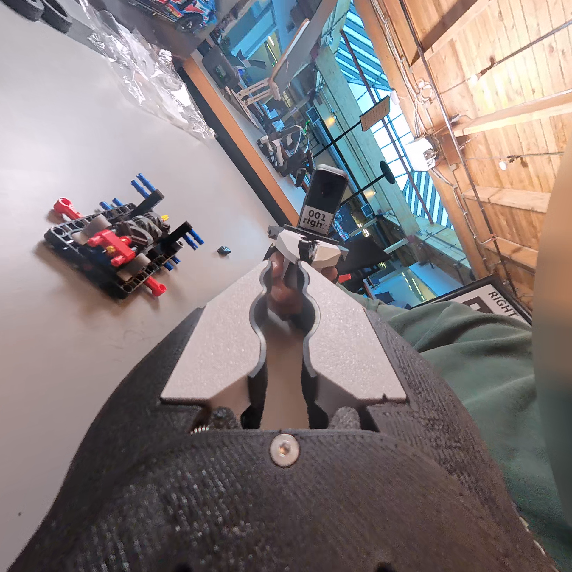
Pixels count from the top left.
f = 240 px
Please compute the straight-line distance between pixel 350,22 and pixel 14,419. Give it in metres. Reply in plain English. approx 7.29m
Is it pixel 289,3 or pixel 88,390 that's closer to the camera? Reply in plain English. Pixel 88,390 is the nearer one.
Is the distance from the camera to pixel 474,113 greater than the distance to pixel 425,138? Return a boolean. False
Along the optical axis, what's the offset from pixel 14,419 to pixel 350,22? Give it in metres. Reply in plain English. 4.73m farther.
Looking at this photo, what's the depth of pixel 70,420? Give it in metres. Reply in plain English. The depth is 0.11m.
